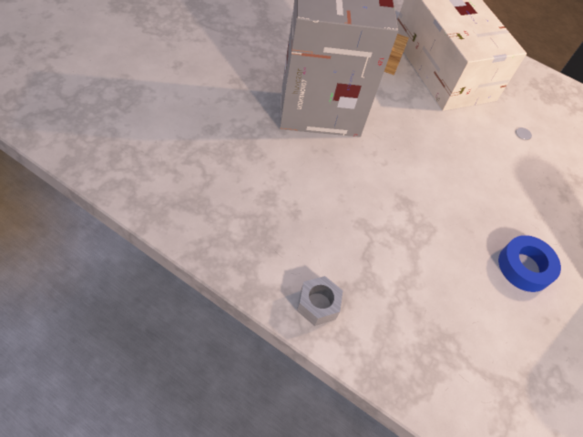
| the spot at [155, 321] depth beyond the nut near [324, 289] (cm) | 72 |
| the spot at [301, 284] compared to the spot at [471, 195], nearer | spot at [301, 284] |
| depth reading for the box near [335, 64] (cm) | 52 |
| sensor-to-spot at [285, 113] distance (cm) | 58 |
